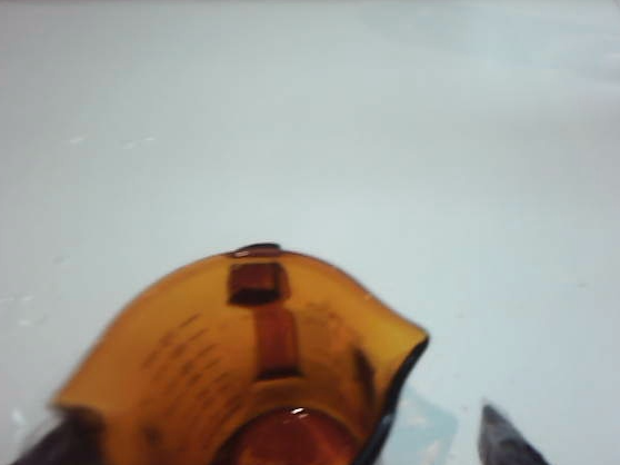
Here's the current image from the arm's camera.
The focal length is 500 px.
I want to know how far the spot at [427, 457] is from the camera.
Estimated at 13.9cm.
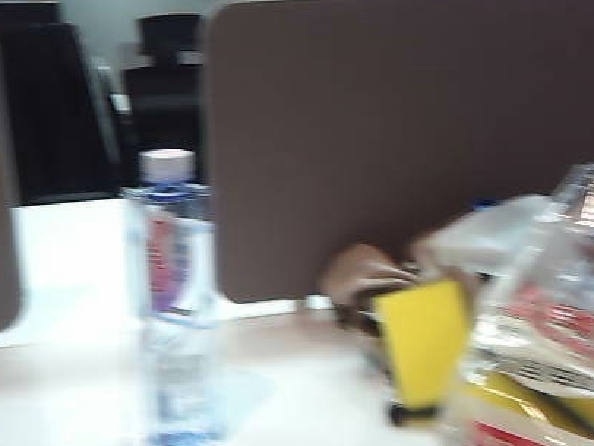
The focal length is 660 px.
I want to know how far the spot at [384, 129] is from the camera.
Estimated at 71.2cm.
